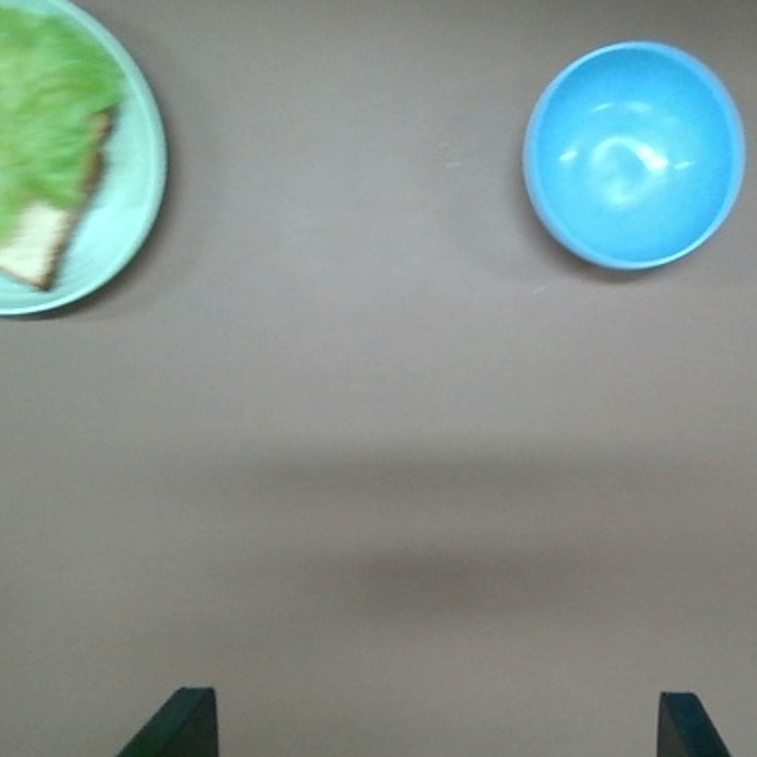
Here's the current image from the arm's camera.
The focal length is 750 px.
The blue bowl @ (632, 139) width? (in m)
0.139 m
